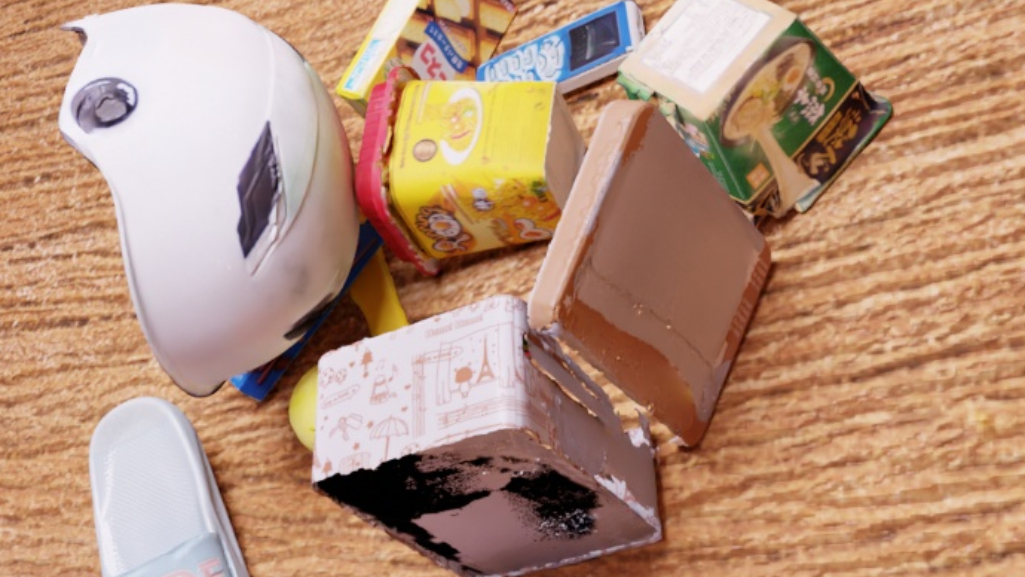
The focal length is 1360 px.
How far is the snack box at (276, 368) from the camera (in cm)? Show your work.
Opposite edges: (379, 234), (243, 394)
True span ≈ 15.1 cm
Span in pixels = √((379 - 243)² + (394 - 234)²) = 210 px
Distance = focal length × true span / span in pixels = 1360 × 15.1 / 210 = 97.8 cm
